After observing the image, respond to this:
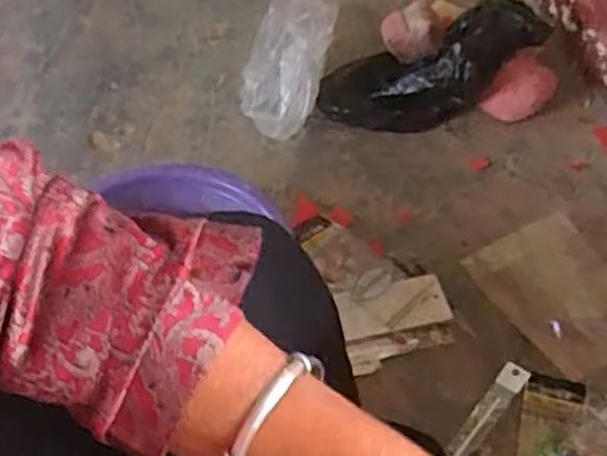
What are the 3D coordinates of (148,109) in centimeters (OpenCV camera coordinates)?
(-22.2, -17.0, 106.0)

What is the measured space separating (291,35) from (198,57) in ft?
0.48

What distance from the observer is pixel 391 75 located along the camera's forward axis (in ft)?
3.44

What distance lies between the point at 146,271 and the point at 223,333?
0.129 ft

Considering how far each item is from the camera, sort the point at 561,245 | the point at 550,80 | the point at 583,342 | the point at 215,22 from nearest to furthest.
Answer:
the point at 583,342 → the point at 561,245 → the point at 550,80 → the point at 215,22

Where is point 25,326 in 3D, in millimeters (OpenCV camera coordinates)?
(-108, 39, 284)

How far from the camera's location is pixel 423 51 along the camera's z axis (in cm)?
103.9

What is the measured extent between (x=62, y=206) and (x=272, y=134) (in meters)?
0.69

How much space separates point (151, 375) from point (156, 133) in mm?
810

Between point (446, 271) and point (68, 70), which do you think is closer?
point (446, 271)

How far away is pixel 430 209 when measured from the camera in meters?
0.94

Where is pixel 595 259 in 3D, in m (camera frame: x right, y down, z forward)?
(0.348, 0.038, 0.896)

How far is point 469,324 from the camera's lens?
836mm

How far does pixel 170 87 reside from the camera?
1.06 m

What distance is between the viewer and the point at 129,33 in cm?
107.8

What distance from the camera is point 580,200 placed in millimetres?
961

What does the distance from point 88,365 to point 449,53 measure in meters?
0.78

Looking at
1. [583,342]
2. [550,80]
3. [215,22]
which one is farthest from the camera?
[215,22]

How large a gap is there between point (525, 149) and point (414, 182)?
6.45 inches

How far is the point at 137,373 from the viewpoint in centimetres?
27.4

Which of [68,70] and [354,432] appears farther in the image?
[68,70]

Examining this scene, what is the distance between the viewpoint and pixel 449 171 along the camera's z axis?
96.6cm

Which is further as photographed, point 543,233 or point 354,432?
point 543,233
